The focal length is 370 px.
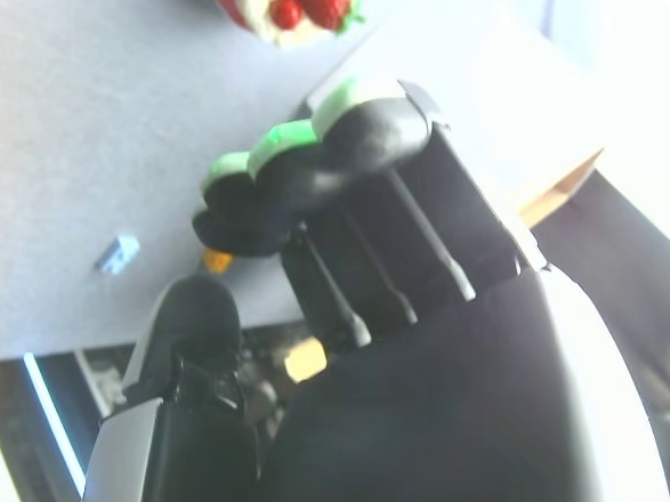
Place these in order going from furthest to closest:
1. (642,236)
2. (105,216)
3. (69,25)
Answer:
(642,236)
(105,216)
(69,25)

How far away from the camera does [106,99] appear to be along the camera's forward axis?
0.219 meters

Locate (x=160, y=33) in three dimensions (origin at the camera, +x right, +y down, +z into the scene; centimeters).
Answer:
(-9.0, -11.3, 20.7)

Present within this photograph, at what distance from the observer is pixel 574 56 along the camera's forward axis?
0.405 metres

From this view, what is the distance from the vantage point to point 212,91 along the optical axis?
25.1 cm

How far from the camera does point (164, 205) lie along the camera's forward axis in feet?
1.015

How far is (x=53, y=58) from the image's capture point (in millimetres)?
190

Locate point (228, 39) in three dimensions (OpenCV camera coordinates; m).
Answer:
(-0.061, -0.123, 0.229)

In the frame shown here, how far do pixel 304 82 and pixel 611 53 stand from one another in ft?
1.040

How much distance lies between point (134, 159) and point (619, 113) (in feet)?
1.620

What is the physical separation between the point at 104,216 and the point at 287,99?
156 mm

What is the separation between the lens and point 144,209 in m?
0.300

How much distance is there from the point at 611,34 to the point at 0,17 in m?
0.453

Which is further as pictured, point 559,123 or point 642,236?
point 642,236

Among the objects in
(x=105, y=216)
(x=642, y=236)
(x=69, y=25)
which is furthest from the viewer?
(x=642, y=236)

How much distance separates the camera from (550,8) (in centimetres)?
38.4

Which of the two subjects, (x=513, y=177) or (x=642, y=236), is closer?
(x=513, y=177)

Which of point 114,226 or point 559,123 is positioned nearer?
point 559,123

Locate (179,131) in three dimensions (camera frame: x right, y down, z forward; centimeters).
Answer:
(-10.2, -7.9, 26.2)

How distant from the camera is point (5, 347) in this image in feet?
1.099

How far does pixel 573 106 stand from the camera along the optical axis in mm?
215

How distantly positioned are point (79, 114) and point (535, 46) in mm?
270

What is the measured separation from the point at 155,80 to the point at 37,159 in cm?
8.0
